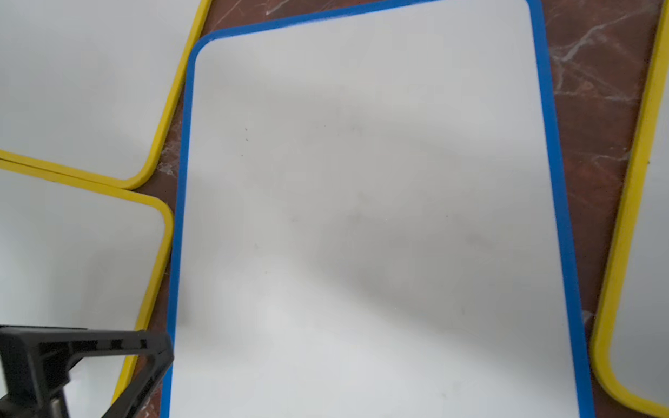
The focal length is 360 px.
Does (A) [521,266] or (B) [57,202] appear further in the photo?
(B) [57,202]

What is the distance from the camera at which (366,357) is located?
18.4cm

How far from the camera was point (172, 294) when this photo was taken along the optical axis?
0.206 meters

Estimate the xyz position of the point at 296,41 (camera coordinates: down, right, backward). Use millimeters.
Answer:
(-99, -26, -248)

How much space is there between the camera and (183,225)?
0.718ft

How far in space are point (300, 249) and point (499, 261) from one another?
4.04 inches

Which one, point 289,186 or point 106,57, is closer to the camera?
point 289,186

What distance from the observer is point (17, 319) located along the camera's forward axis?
0.212 meters

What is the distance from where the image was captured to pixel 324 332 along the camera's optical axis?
190mm

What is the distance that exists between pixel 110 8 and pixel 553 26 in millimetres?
294

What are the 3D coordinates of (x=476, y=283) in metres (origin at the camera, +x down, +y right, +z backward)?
(0.036, 0.070, -0.191)

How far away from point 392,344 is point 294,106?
0.473ft

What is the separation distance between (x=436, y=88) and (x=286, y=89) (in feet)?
0.292

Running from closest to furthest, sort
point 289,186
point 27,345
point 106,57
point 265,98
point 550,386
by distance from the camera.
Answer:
point 27,345 < point 550,386 < point 289,186 < point 265,98 < point 106,57

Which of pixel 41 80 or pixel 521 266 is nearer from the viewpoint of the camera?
pixel 521 266

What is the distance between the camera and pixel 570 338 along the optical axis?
178mm

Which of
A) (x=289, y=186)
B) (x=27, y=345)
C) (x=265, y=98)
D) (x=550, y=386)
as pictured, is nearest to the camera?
(x=27, y=345)

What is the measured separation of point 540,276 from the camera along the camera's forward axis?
0.188 m

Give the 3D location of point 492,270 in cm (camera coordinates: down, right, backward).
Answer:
(3.0, 7.8, -19.2)

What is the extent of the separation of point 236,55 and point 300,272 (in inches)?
5.71

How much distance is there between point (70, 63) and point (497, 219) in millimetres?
307

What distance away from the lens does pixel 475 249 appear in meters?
0.196

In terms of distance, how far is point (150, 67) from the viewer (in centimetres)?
25.4
